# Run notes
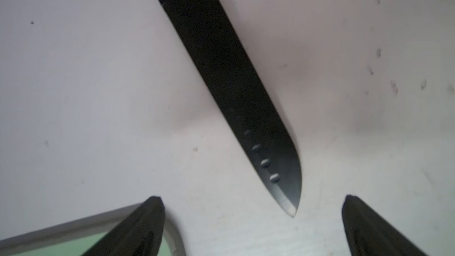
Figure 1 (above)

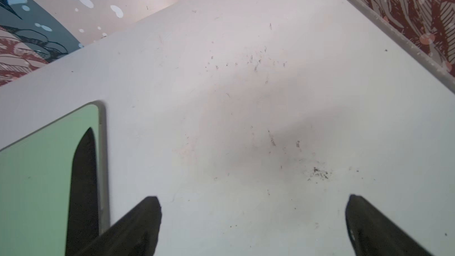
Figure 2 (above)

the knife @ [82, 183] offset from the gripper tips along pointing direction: 4.8 in
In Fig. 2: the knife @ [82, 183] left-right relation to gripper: Left
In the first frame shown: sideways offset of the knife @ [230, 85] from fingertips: 0.7 in left
